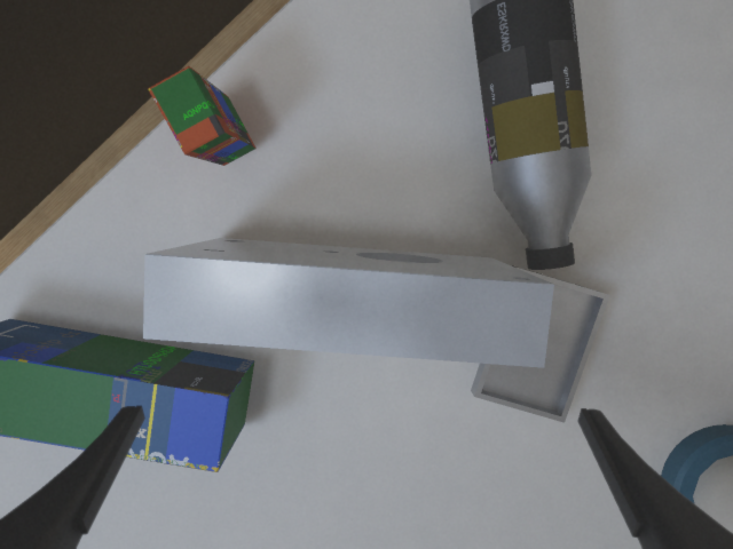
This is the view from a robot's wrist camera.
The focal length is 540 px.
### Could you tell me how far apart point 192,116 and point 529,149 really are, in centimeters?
19 centimeters.

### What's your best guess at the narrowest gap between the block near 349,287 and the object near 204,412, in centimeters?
4 centimeters.

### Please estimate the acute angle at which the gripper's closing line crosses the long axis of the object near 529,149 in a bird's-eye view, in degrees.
80 degrees.

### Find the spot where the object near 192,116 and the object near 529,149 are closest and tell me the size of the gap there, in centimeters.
15 centimeters.

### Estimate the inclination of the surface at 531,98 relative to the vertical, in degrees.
73 degrees.

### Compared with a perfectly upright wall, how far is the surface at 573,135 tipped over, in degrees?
63 degrees.

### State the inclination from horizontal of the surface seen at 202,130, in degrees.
0 degrees.

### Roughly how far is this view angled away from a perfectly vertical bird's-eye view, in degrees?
7 degrees.

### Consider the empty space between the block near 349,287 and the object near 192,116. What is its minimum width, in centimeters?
5 centimeters.

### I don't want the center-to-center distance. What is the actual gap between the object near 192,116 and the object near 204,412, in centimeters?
14 centimeters.

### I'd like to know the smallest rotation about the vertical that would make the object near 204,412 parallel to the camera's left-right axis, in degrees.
10 degrees.

